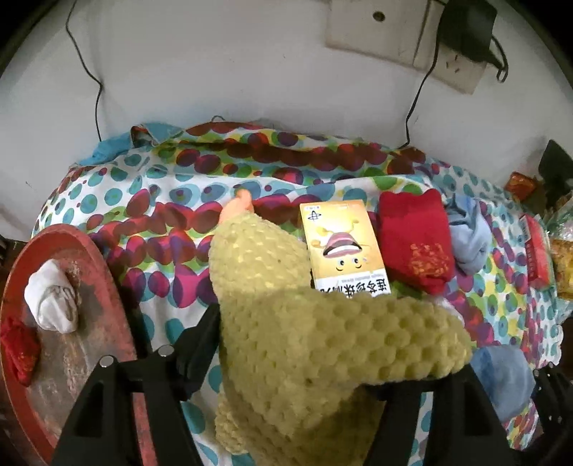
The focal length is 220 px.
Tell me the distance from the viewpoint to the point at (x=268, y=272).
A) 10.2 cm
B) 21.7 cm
A

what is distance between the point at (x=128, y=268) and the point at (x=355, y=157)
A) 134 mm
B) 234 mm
B

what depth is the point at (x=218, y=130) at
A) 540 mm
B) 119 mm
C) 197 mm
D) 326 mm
C

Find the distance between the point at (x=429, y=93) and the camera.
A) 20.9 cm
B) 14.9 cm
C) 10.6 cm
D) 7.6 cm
B

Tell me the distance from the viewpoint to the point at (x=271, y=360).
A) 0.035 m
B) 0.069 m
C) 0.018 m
B

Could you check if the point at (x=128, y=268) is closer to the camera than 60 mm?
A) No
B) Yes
A

